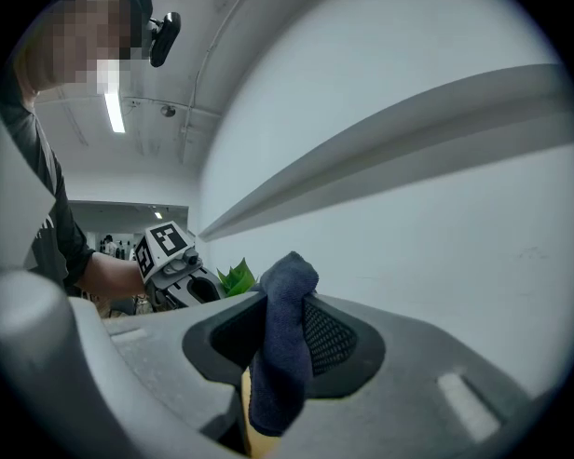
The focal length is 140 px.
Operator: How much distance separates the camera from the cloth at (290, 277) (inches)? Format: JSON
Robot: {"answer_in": 3.8}
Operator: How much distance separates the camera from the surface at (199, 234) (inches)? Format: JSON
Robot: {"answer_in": 83.9}
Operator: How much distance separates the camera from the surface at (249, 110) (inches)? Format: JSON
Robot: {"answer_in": 31.4}
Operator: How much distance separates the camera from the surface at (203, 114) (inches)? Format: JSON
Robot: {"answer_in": 56.9}
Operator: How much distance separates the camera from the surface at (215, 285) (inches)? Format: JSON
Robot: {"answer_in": 9.2}
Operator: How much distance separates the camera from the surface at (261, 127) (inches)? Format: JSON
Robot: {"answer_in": 25.7}
